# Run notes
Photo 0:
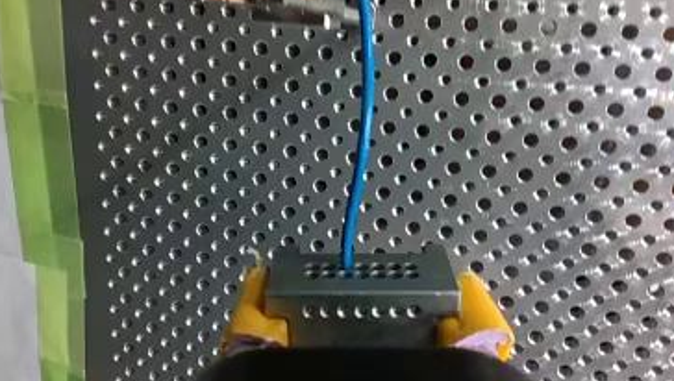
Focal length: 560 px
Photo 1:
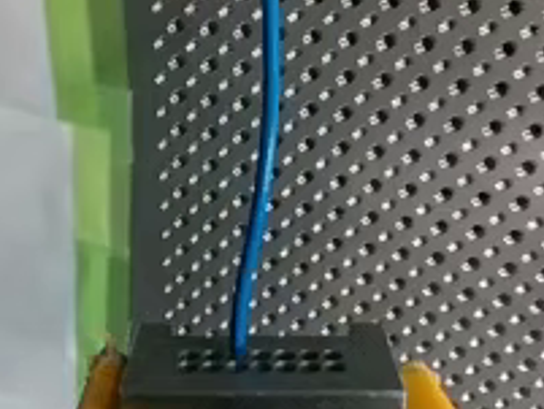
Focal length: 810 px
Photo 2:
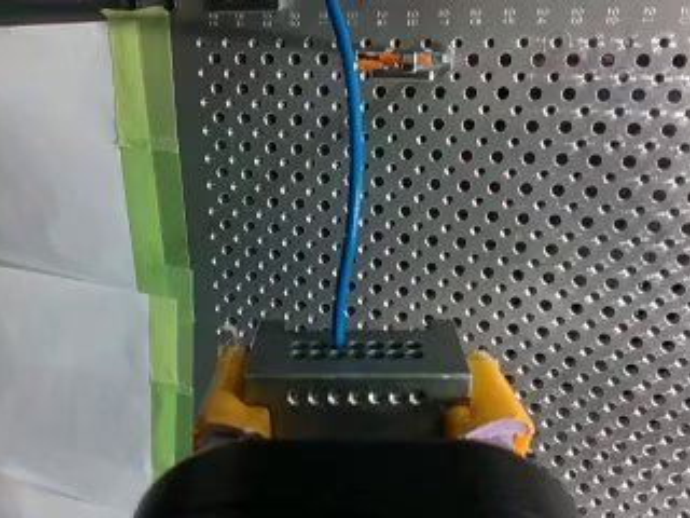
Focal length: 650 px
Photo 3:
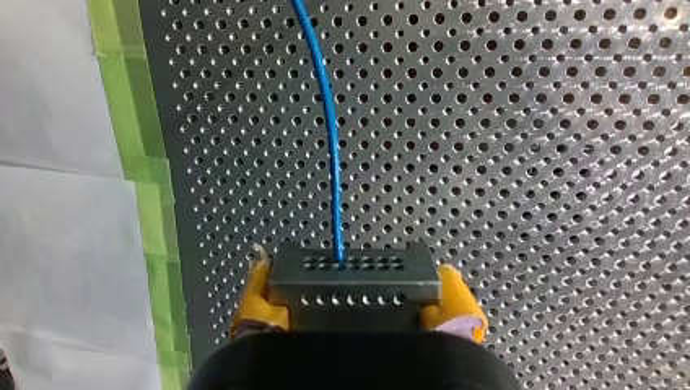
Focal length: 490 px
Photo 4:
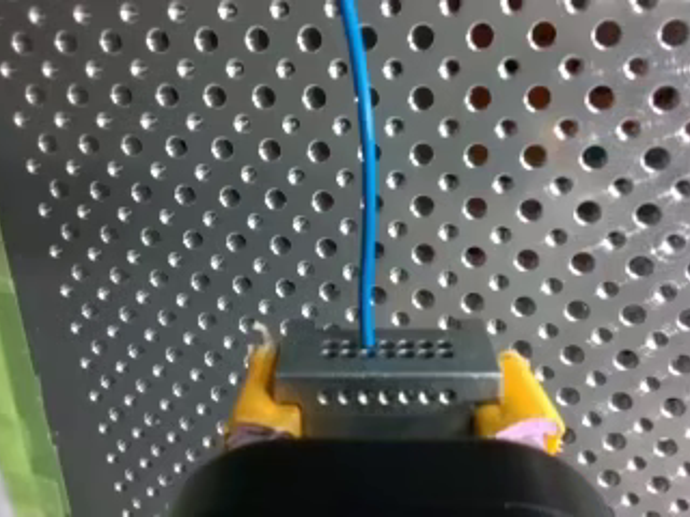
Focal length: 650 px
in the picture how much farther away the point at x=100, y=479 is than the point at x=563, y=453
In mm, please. Looks like 89 millimeters.
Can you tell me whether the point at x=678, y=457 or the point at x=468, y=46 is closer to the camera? I'd say the point at x=468, y=46.
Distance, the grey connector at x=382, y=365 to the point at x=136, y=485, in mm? It comes to 281 millimeters.
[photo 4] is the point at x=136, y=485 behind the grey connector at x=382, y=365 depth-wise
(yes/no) Yes
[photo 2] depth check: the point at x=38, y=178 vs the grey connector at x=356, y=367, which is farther The point at x=38, y=178, I'd say.
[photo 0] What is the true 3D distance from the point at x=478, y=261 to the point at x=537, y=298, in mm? 41 millimeters or so.
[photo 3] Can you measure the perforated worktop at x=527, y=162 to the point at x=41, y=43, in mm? Roughly 450 millimeters in a straight line.
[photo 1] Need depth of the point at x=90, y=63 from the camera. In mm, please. Depth: 495 millimeters.
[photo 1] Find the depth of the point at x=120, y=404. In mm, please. 122 millimeters, roughly.
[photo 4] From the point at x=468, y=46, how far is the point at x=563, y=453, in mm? I'd say 175 millimeters.
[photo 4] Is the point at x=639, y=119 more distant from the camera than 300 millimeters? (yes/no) No
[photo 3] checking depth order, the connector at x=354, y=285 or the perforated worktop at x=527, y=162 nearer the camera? Going with the connector.
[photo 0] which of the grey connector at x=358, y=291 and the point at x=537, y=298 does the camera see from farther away The point at x=537, y=298, it's more distant.
